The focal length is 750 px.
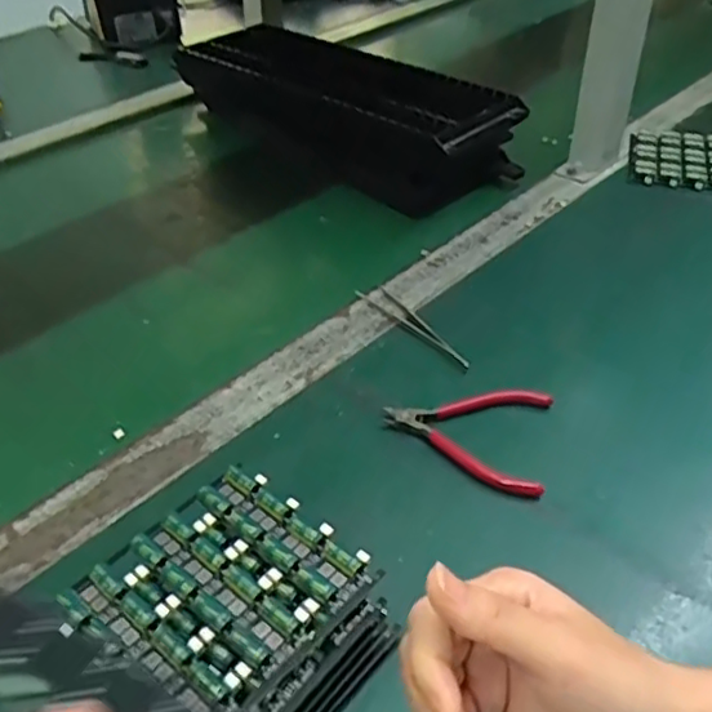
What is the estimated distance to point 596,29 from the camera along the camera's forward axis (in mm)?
752

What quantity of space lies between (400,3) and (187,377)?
1.095 metres

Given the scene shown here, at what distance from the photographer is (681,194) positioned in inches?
30.44

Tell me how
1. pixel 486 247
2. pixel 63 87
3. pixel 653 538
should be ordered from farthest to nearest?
pixel 63 87 > pixel 486 247 > pixel 653 538

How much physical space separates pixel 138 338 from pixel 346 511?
0.262 meters

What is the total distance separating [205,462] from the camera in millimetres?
510

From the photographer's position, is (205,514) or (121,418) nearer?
(205,514)

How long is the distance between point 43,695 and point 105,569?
0.448 feet

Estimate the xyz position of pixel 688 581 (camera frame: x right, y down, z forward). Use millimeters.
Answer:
(190, 129, 427)

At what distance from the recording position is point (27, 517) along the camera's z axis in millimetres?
472

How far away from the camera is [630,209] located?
0.763 meters

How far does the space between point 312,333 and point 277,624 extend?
1.004ft

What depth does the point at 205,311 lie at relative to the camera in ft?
2.162

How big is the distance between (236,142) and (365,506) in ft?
2.291

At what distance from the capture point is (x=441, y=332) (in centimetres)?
59.5

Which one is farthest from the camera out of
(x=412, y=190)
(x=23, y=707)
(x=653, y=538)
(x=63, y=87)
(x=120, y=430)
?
(x=63, y=87)

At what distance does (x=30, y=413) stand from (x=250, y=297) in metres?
0.209

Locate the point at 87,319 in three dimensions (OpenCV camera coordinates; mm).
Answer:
(-235, -32, 653)

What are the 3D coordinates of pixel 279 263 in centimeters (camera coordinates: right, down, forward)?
(-7.3, -8.8, 71.1)

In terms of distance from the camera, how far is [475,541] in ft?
1.453

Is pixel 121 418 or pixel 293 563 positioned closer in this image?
pixel 293 563

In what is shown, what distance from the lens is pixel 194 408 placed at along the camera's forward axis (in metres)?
0.547

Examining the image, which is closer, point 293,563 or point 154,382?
point 293,563
